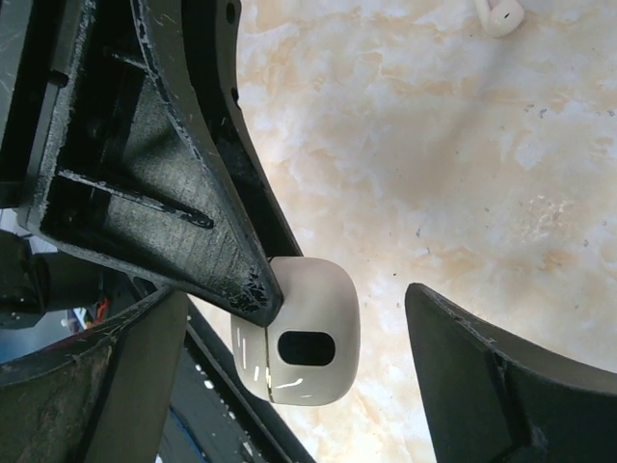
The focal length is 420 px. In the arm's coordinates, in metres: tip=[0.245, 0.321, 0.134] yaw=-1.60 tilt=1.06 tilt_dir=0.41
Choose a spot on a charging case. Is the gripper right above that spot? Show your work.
Charging case: pixel (296, 333)
Spot straight below the gripper: (296, 291)
Offset right in the image ≈ 0.008 m
Offset up in the image ≈ -0.012 m
Image right, in the arm's axes = (cos(yaw), sin(yaw)) = (cos(-1.60), sin(-1.60)) = (-0.029, -1.000)
Image up, in the arm's axes = (-sin(yaw), cos(yaw)) = (1.000, -0.029)
Move = offset right * image right + offset up * image up = 0.008 * (-0.029, -1.000) + (-0.012) * (1.000, -0.029) = (-0.012, -0.008) m
Goal = tip + move = (0.245, 0.321) + (-0.012, -0.008) = (0.233, 0.313) m
Length of the move = sqrt((-0.012)^2 + (-0.008)^2) = 0.014 m
Lined up (within 0.02 m)? 0.014 < 0.02, so yes
